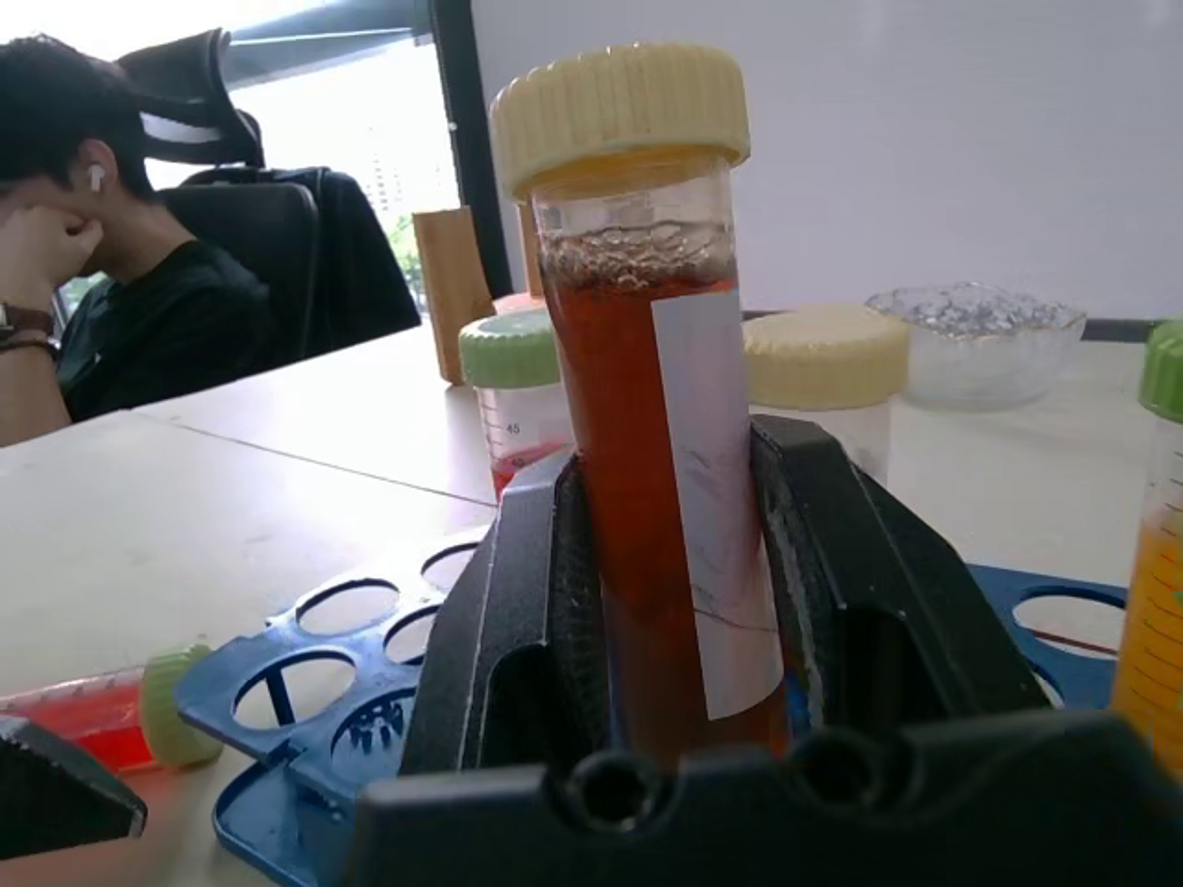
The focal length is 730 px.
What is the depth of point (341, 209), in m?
0.98
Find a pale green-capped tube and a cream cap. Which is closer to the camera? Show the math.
Pale green-capped tube: at (174, 743), depth ≈ 18.9 cm
Cream cap: at (618, 100), depth ≈ 7.6 cm
Depths: 7.6 < 18.9
Closer to the camera: cream cap
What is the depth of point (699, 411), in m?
0.08
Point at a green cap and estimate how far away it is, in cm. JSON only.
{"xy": [507, 350], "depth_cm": 16.3}
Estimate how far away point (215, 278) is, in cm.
88.1
